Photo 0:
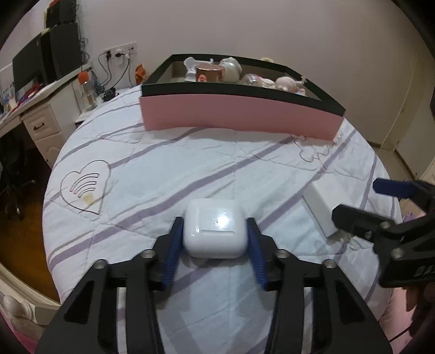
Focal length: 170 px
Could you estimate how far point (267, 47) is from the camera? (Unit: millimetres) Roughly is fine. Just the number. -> 872
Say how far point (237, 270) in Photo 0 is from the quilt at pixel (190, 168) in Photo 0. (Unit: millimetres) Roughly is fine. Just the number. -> 96
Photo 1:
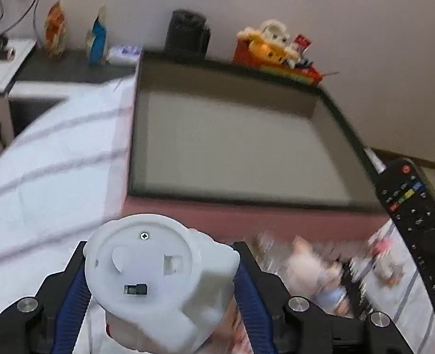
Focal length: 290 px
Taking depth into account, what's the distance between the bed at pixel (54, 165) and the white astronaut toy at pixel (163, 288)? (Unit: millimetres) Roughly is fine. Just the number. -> 217
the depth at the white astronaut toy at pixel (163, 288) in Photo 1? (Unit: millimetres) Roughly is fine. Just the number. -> 82
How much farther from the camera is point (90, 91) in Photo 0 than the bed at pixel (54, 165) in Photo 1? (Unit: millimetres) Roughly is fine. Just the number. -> 470
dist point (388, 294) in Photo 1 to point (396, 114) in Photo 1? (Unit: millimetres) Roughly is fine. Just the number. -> 1906
